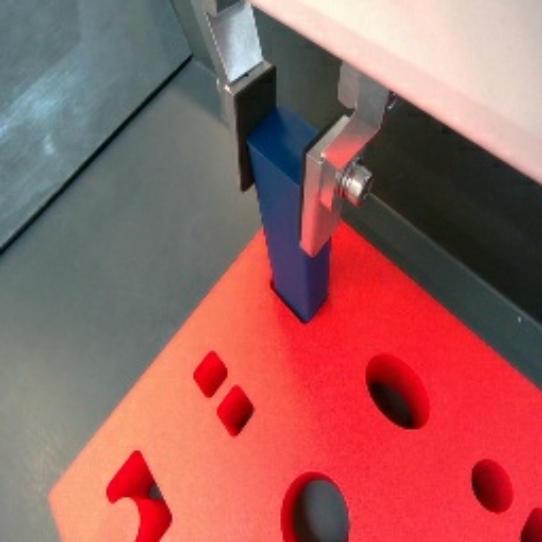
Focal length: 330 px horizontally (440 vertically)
Using depth, how far is the surface at x=443, y=322 from the surface at x=200, y=409? Answer: Around 5.9 in.
How far do you reckon the surface at x=39, y=513 is from the surface at x=134, y=253? Answer: I get 6.8 in.
Find the depth of the surface at x=39, y=513. Answer: I'd say 9.8 in.
how far past the surface at x=496, y=398 is the surface at x=134, y=253, depth-wise Answer: Estimated 5.7 in.
Between the surface at x=472, y=424 and the surface at x=445, y=94, which is nearer the lens? Answer: The surface at x=445, y=94.
Find the distance between the surface at x=200, y=409 and the camera. Answer: Estimated at 8.0 in.
Depth to the surface at x=443, y=322, please. Answer: Roughly 7.6 in from the viewpoint.
